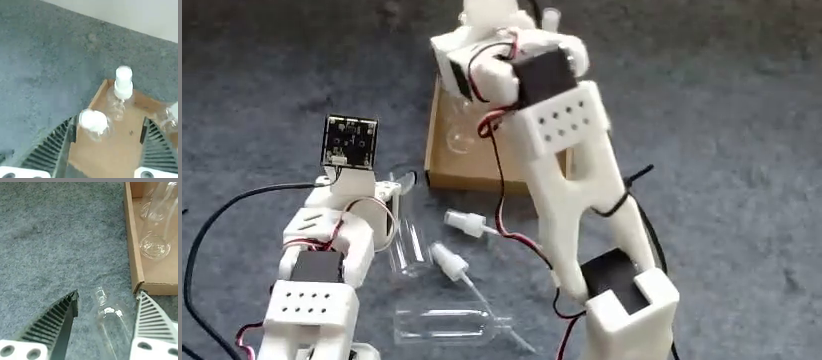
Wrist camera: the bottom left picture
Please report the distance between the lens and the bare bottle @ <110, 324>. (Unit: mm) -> Around 182 millimetres
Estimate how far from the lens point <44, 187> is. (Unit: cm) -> Around 28.2 centimetres
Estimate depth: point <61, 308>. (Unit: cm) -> Around 10.8 centimetres
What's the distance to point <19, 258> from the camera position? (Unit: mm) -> Around 228 millimetres
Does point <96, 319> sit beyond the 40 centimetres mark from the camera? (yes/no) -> No
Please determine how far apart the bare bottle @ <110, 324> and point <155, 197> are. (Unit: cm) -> Around 19.0 centimetres
